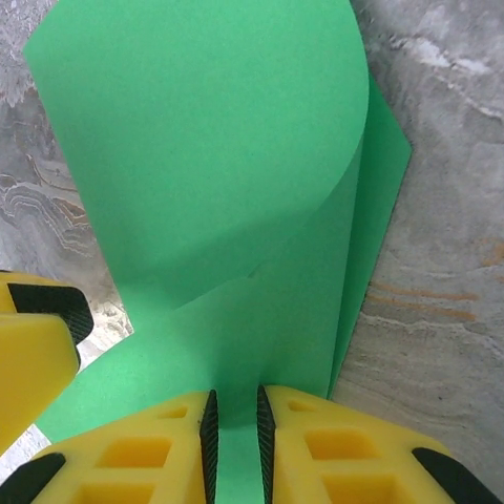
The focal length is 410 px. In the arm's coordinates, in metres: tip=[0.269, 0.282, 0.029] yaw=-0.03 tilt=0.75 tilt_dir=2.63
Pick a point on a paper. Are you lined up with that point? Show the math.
Paper: pixel (234, 152)
Going straight down, the gripper lands at: (255, 395)
Offset right in the image ≈ -0.007 m
Offset up in the image ≈ 0.058 m
Image right, in the arm's axes = (cos(yaw), sin(yaw)) = (cos(-0.03), sin(-0.03)) = (1.000, -0.030)
Image up, in the arm's axes = (-sin(yaw), cos(yaw)) = (0.030, 1.000)
Move = offset right · image right + offset up · image up = -0.007 · (1.000, -0.030) + 0.058 · (0.030, 1.000) = (-0.005, 0.058) m
Goal = tip + move = (0.269, 0.282) + (-0.005, 0.058) = (0.264, 0.340) m
Distance to move = √((-0.005)² + 0.058²) = 0.058 m
Lined up (within 0.02 m)? 0.058 ≥ 0.02, so no
